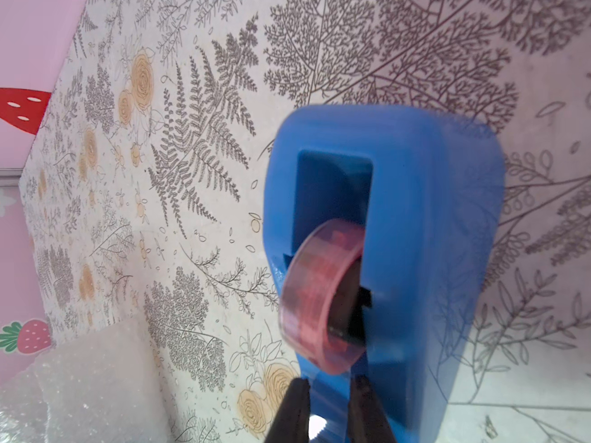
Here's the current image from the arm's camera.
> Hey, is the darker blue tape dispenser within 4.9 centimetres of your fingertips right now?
No
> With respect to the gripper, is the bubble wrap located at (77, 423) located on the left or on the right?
Left
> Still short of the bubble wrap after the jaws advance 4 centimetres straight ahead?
Yes
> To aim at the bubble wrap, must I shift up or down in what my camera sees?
Down
